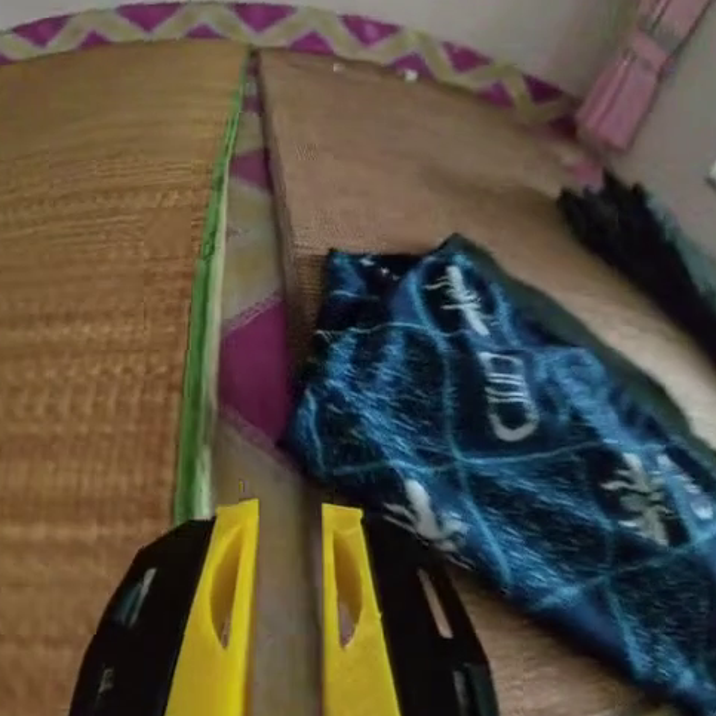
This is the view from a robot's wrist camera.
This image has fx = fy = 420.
Tell me whether pixel (211, 214) is closer to the camera than pixel (561, 550).
no
Does pixel (310, 455) or pixel (446, 347) sit farther from the camera?
pixel (446, 347)
Which is farther out, pixel (22, 436) or pixel (438, 436)?
pixel (438, 436)
How far away from the viewer does pixel (352, 386) sit?
0.343 metres
How far does pixel (352, 386) sit from pixel (310, 455)?
0.072 metres
